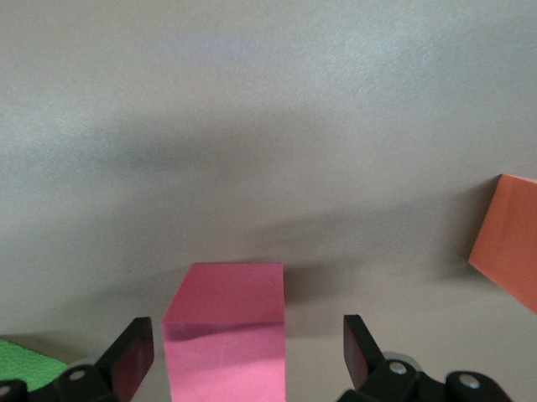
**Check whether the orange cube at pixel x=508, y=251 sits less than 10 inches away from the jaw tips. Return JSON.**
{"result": true}

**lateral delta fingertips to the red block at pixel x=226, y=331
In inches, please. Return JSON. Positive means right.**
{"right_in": -0.3}

